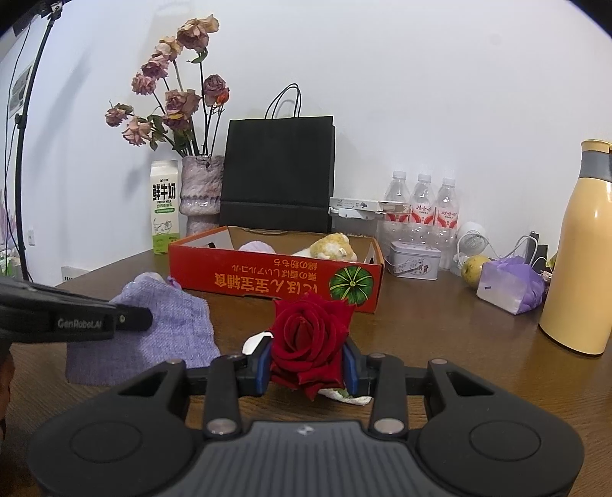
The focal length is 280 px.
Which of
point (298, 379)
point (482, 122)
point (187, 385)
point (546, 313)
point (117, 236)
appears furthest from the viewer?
point (117, 236)

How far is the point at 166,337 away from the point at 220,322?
11.4 centimetres

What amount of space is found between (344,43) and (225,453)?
84.1cm

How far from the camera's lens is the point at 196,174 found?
0.613 meters

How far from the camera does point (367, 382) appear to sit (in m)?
0.096

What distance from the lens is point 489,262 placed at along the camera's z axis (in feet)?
1.434

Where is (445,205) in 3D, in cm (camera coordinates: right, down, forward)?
(33.2, -16.9, 60.4)

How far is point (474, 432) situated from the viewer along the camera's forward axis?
0.158 ft

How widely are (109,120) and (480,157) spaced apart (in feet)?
3.214

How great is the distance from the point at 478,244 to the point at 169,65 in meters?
1.041

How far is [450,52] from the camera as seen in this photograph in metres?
0.509

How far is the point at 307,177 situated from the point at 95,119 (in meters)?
0.944

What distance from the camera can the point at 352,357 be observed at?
0.112m

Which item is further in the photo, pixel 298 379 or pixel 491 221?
pixel 491 221

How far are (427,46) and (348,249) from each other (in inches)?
25.41

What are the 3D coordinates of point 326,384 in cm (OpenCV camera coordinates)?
(1.0, 5.1, 12.7)

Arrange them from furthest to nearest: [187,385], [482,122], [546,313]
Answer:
[482,122], [546,313], [187,385]

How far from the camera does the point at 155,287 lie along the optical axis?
21.8cm

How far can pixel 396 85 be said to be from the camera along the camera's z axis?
0.575 meters

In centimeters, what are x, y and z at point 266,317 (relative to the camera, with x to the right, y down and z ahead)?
(-5.0, 5.3, 35.8)

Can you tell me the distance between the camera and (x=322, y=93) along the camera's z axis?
24.39 inches

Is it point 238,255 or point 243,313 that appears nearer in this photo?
point 243,313
